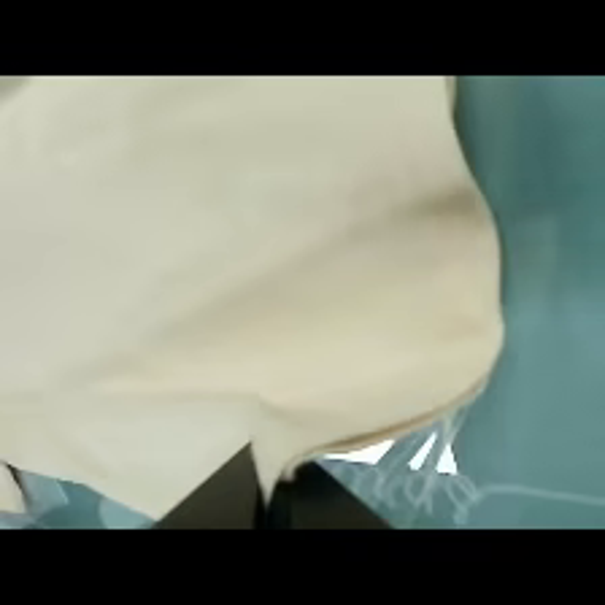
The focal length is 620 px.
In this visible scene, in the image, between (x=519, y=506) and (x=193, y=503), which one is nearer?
(x=193, y=503)

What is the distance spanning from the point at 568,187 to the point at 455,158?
29mm

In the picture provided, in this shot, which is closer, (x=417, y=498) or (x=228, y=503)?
(x=228, y=503)

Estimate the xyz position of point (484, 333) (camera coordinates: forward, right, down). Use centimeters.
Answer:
(18.7, 6.7, -0.1)

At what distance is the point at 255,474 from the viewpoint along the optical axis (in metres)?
0.164

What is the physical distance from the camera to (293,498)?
0.153m

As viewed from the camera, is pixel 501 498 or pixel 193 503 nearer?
pixel 193 503

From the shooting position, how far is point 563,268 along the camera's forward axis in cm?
16.4

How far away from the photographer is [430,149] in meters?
0.168

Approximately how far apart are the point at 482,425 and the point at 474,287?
0.164 ft

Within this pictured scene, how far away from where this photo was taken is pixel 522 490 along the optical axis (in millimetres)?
206

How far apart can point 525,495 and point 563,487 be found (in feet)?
0.046

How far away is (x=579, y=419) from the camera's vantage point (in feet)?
0.594

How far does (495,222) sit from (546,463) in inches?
3.14

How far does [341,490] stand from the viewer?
0.498 ft

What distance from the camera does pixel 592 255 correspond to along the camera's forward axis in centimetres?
15.8

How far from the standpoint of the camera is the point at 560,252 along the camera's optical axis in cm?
16.3

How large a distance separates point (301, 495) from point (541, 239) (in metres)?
0.092

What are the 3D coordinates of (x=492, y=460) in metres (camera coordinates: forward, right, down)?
(0.208, 0.077, 0.042)

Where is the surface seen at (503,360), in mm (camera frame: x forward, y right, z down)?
(188, 73, 7)
